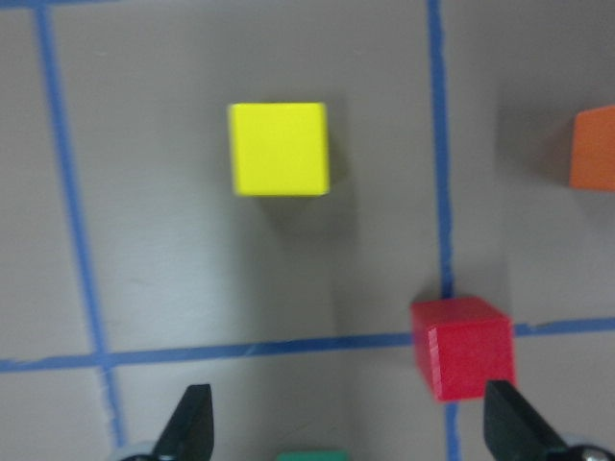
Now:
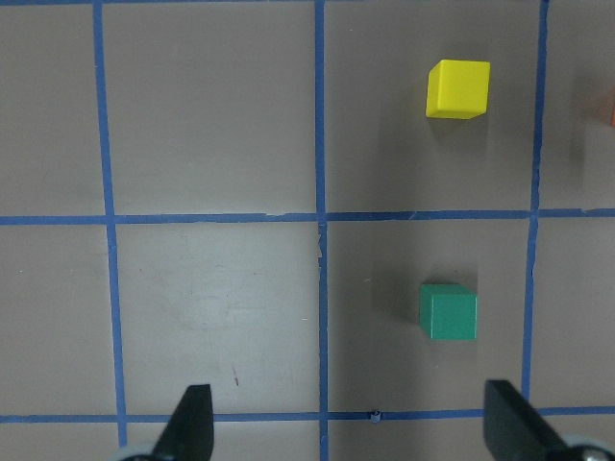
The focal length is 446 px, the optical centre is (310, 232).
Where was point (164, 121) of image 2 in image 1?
out of view
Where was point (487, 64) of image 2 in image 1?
[321, 108]
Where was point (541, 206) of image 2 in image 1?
hidden
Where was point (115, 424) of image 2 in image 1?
out of view
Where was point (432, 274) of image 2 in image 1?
[292, 438]
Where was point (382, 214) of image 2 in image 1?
[202, 351]
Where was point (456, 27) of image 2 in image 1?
[289, 40]
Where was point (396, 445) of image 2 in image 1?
out of view
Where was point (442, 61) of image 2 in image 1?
[237, 108]
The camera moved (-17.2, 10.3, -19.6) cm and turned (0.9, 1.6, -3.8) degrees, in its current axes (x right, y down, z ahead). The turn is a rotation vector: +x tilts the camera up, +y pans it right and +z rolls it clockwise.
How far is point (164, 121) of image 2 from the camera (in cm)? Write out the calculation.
Same point in image 1: out of view, so can't triangulate
Depth ≈ 49.0 cm
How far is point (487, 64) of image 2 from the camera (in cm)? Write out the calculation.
Same point in image 1: (321, 108)
Lens distortion: small
With the camera's turn undone = (321, 108) rotated by (-0.9, -1.6, 3.8) degrees = (316, 116)
Shift in x = 316 - 487 = -171 px
Pixels from centre = 316 - 310 = 6 px
Depth = (focal length · move right - pixels from centre · move ahead) / shift = (446 · (-17.2) - 6 · (-19.6)) / (-171) = (-7671.2 - (-117.6)) / (-171) = -7553.6 / (-171) = 44.2 cm
